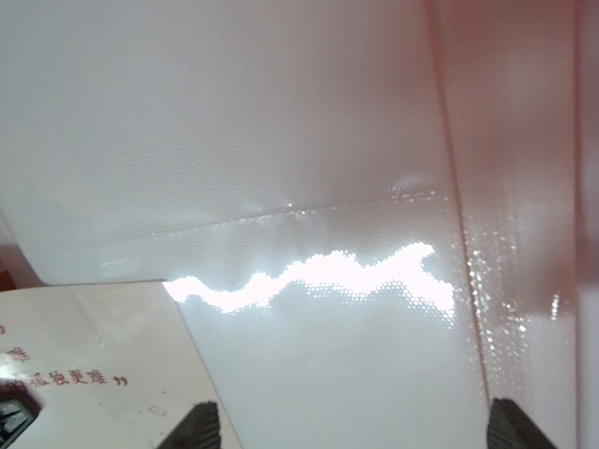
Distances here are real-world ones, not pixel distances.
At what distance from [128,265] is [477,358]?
0.130 metres

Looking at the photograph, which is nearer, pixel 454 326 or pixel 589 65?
pixel 589 65

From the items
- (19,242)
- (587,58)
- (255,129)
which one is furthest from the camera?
(19,242)

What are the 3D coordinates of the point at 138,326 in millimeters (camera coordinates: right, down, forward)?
(-66, 39, 183)

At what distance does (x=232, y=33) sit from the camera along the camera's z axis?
10.1 cm

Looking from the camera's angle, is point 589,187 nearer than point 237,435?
Yes

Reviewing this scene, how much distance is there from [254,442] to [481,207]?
0.503 ft

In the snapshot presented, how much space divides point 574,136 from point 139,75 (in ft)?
0.381

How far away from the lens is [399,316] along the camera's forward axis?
0.126 m

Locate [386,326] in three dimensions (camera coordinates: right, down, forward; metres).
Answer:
(0.029, 0.031, 0.129)

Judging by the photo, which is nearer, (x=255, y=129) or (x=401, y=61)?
(x=401, y=61)

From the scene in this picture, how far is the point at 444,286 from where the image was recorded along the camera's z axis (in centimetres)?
11.5

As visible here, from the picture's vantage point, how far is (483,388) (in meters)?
0.125

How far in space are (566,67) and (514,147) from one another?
0.020 meters

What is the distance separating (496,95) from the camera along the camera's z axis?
8.8cm

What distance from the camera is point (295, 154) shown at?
0.365 ft

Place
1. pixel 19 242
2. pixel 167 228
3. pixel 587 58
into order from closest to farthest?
pixel 587 58
pixel 167 228
pixel 19 242

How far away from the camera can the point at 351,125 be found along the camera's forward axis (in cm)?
10.2

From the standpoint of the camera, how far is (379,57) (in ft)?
0.304

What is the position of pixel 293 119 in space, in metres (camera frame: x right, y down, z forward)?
(-0.001, -0.026, 0.106)

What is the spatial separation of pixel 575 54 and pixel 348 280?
8.5 cm

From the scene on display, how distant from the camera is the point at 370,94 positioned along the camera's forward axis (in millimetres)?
97

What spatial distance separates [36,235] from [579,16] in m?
0.197
